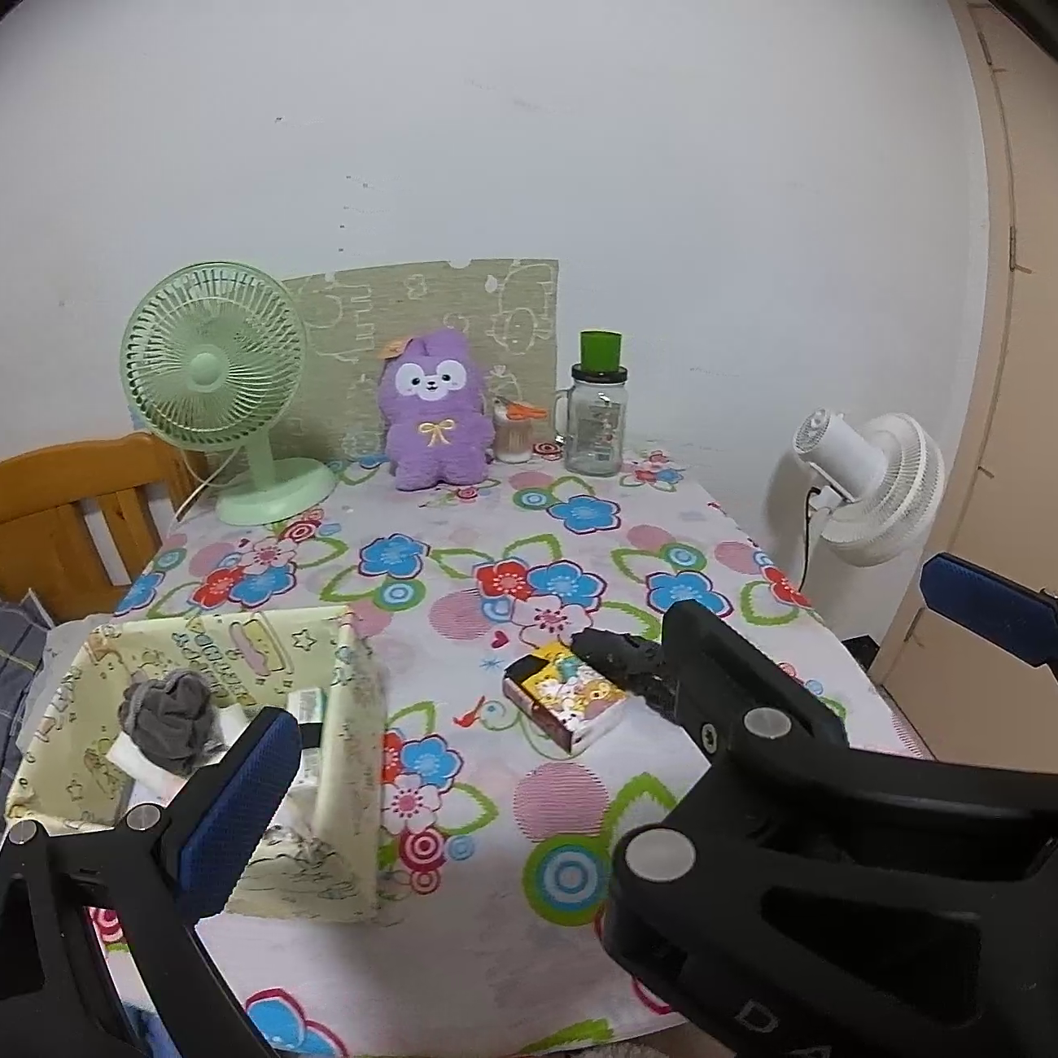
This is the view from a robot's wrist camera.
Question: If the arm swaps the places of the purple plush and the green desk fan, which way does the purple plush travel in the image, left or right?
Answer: left

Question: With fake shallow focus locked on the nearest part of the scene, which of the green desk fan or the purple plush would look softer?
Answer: the purple plush

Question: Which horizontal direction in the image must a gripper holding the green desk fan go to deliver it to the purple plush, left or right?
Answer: right

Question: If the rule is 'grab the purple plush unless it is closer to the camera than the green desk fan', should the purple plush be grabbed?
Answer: yes

